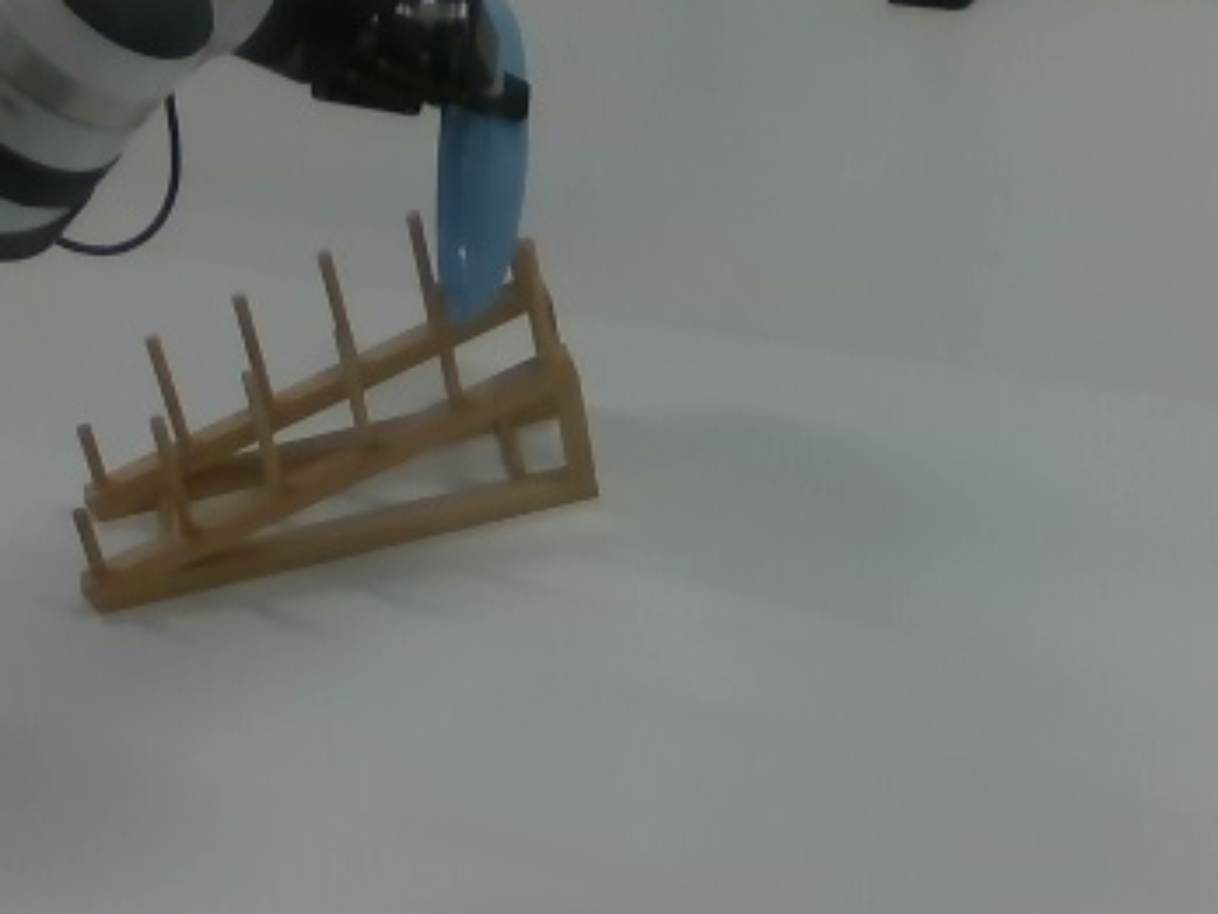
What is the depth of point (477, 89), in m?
1.12
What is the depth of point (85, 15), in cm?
85.9
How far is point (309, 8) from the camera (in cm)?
101.5
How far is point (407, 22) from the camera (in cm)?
104.6
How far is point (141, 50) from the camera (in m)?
0.88
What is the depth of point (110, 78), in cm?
87.8
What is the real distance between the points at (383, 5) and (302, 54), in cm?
4.7
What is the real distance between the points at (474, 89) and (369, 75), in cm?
5.6
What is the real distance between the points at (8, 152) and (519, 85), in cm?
31.8
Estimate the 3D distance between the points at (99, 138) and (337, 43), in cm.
16.4
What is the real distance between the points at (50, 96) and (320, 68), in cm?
18.8
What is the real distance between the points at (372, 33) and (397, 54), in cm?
1.9
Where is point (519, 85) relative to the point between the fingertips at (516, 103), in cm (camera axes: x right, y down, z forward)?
0.3, -0.7, -1.8
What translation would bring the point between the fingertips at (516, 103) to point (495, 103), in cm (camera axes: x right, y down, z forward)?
-1.0, 0.4, -2.3
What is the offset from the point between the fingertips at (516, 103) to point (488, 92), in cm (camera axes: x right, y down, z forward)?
-1.3, -0.2, -2.6
